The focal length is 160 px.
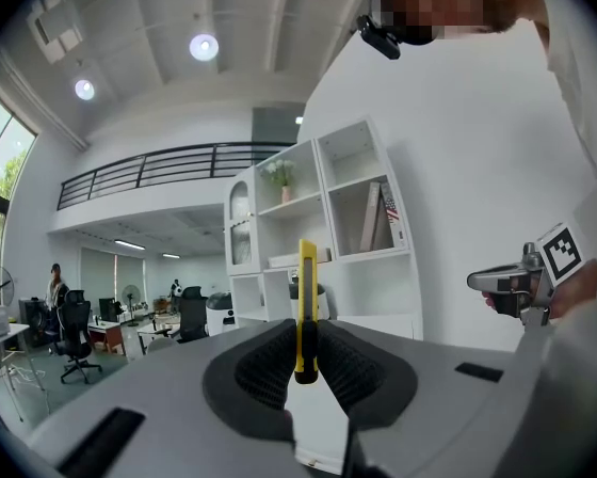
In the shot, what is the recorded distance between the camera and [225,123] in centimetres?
285.7

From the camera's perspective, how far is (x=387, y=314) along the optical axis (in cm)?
90.7

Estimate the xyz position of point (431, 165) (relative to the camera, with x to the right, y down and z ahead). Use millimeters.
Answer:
(606, -340, 573)

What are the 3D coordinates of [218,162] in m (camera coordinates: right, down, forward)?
(-1.489, -1.410, 2.651)

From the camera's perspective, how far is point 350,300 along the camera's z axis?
1387 mm

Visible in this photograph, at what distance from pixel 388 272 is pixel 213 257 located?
20.232 feet

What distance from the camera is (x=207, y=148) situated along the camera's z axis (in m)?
2.656

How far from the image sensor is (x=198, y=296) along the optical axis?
1.871m

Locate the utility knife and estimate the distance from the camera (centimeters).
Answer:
[307,311], 10.6 centimeters

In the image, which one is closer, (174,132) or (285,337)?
(285,337)

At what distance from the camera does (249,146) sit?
9.448ft

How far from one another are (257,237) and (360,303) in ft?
3.209

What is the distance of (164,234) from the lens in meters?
3.413

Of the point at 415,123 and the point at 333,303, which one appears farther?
the point at 333,303

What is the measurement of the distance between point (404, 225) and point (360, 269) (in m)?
0.767

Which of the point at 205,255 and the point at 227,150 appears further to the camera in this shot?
the point at 205,255

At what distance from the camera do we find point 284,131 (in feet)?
10.649

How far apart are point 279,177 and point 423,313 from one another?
3.416 ft
